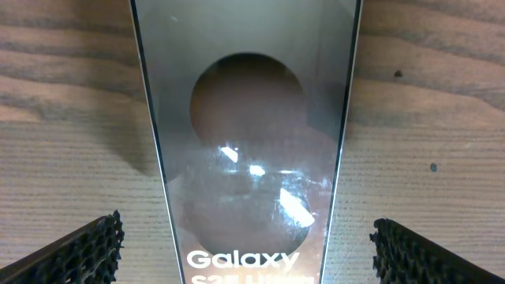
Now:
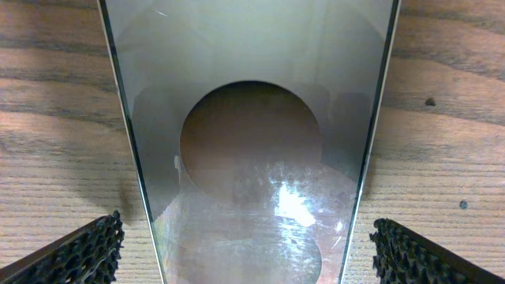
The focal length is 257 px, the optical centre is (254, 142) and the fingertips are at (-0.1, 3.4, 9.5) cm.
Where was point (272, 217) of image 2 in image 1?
[267, 173]
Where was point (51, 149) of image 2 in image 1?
[81, 116]
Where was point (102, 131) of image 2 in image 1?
[125, 100]
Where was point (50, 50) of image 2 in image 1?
[85, 31]
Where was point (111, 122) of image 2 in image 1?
[132, 92]
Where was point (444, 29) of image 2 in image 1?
[405, 12]
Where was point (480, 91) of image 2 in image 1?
[440, 65]
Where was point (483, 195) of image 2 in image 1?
[450, 158]
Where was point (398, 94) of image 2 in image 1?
[370, 67]
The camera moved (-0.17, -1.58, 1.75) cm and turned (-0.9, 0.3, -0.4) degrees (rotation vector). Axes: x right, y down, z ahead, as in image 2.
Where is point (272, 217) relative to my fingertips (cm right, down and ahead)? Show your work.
Match in image 1: (267, 173)
Lens distortion: small
Without the rotation = (267, 173) rotated by (0.9, -0.3, 0.4) degrees = (265, 169)
Parallax in y = 169 - 217 = -48 px
Pixels from centre = 169 - 142 = 27 px
Depth = (focal length * move down - pixels from centre * move ahead) / parallax = (257 * (-1.58) - 27 * 1.75) / (-48) = (-406.06 - 47.25) / (-48) = -453.31 / (-48) = 9.4 cm
Right of the camera = (x - centre x) * depth / focal length = (272 - 254) * 9.4 / 257 = 0.7 cm
Down from the camera = (y - centre y) * depth / focal length = (217 - 142) * 9.4 / 257 = 2.7 cm
From the fingertips = (right, down, depth) - fingertips = (0.7, 2.7, 9.4) - (-0.1, 3.4, 9.5) = (0.8, -0.7, -0.1) cm
Between the fingers? yes
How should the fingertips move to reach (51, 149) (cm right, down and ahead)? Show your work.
Match in image 1: (81, 116)
Lens distortion: small
Without the rotation = (81, 116) rotated by (0.9, -0.3, 0.4) degrees = (79, 111)
Parallax in y = 111 - 149 = -38 px
Pixels from centre = 111 - 142 = -31 px
Depth = (focal length * move down - pixels from centre * move ahead) / parallax = (257 * (-1.58) - (-31) * 1.75) / (-38) = (-406.06 - (-54.25)) / (-38) = -351.81 / (-38) = 9.3 cm
Right of the camera = (x - centre x) * depth / focal length = (51 - 254) * 9.3 / 257 = -7.3 cm
Down from the camera = (y - centre y) * depth / focal length = (149 - 142) * 9.3 / 257 = 0.3 cm
From the fingertips = (right, down, depth) - fingertips = (-7.3, 0.3, 9.3) - (-0.1, 3.4, 9.5) = (-7.2, -3.1, -0.2) cm
Between the fingers? no
